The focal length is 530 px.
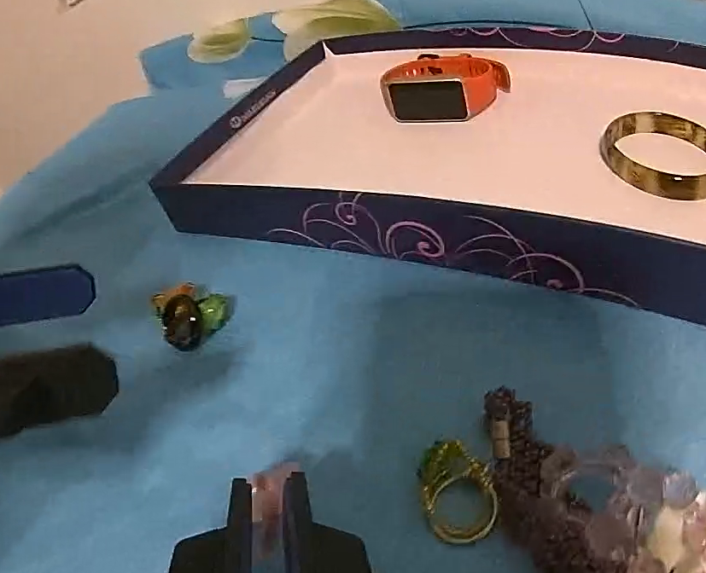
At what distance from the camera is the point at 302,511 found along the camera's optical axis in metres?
0.098

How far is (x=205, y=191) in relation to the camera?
0.220m

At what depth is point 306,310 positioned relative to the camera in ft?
0.625

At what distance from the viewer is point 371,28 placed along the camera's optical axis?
0.389m

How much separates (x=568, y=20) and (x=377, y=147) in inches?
7.27

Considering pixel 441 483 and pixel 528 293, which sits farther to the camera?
pixel 528 293

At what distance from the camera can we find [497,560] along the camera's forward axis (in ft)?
0.358

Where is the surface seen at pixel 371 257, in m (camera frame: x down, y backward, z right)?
(-0.011, -0.203, 0.007)

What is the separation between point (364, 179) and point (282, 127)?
94 millimetres

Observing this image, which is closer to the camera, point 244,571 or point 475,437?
point 244,571

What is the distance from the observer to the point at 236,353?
183mm

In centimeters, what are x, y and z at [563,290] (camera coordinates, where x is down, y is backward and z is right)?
(-0.1, -16.7, 7.1)

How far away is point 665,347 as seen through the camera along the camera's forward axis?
14.0cm

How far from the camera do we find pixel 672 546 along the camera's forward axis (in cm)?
9.8

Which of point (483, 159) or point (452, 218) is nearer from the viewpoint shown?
point (452, 218)

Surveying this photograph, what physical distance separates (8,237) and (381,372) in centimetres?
31.9

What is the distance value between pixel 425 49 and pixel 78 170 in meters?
0.283
